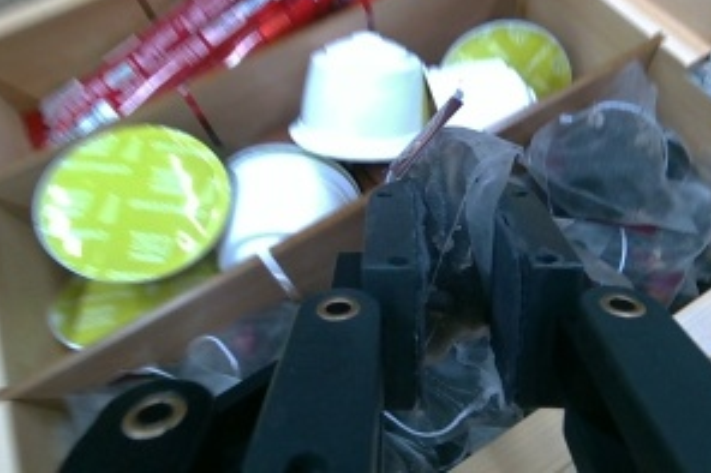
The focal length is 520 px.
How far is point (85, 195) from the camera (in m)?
0.15
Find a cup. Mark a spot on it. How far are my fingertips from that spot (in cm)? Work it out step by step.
Where the fingertips would meet: at (444, 215), depth: about 11.2 cm
Cup: at (359, 121), depth: about 16.8 cm
Forward = object depth - fingertip depth = 16.8 - 11.2 = 5.6 cm
Right of the fingertips: about -2.3 cm
Down from the fingertips: about -2.7 cm
Distance = sqrt(forward^2 + right^2 + down^2) = sqrt(5.6^2 + (-2.3)^2 + (-2.7)^2) = 6.6 cm
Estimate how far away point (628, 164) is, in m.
0.15
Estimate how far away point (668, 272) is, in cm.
14.8
